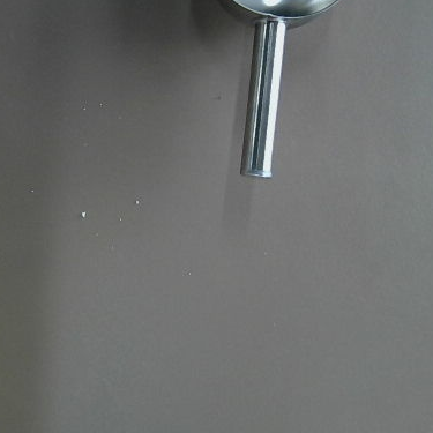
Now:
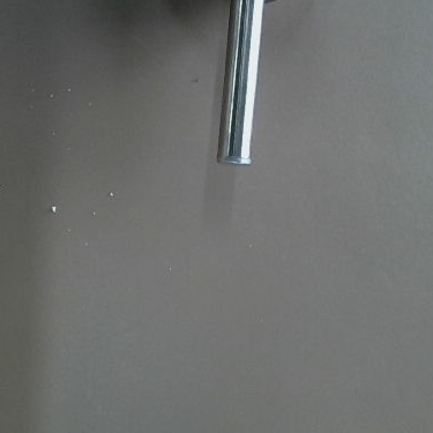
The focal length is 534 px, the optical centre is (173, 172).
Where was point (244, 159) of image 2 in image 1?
[265, 173]
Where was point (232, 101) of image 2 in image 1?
[255, 119]
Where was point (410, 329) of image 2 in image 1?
[412, 335]
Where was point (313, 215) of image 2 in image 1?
[324, 226]
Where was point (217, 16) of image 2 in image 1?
[240, 39]
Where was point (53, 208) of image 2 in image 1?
[83, 214]
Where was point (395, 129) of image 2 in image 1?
[402, 148]
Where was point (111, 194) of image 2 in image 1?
[137, 202]
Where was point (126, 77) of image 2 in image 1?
[154, 94]
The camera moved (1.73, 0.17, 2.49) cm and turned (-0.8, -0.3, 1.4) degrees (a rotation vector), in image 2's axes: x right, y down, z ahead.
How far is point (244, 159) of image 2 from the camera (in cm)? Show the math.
Same point in image 1: (265, 173)
Lens distortion: small
Without the rotation = (265, 173) rotated by (0.8, 0.3, -1.4) degrees = (268, 163)
Disparity in x = 268 − 244 = 24 px
Pixels from centre = 268 − 173 = 95 px
Depth = (focal length × move right − pixels from centre × move ahead) / disparity = (534 × 1.73 − 95 × 2.49) / 24 = (923.82 − 236.55) / 24 = 687.27 / 24 = 28.6 cm
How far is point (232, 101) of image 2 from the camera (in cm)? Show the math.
Same point in image 1: (255, 119)
Lens distortion: small
Without the rotation = (255, 119) rotated by (0.8, 0.3, -1.4) degrees = (257, 109)
Disparity in x = 257 − 232 = 25 px
Pixels from centre = 257 − 173 = 84 px
Depth = (focal length × move right − pixels from centre × move ahead) / disparity = (534 × 1.73 − 84 × 2.49) / 25 = (923.82 − 209.16) / 25 = 714.66 / 25 = 28.6 cm
